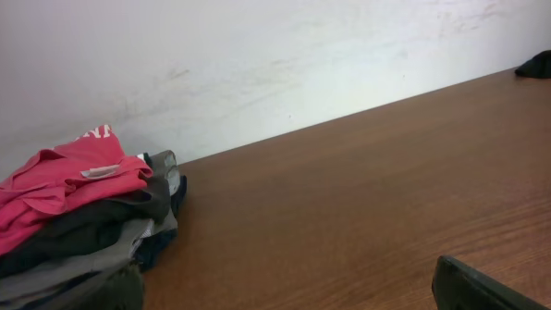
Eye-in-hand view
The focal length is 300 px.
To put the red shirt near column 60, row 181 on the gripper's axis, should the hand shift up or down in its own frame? Down.
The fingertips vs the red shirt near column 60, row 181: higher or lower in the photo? Lower.
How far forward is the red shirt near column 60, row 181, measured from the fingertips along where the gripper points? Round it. 23 centimeters.
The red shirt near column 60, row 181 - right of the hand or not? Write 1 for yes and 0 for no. 0
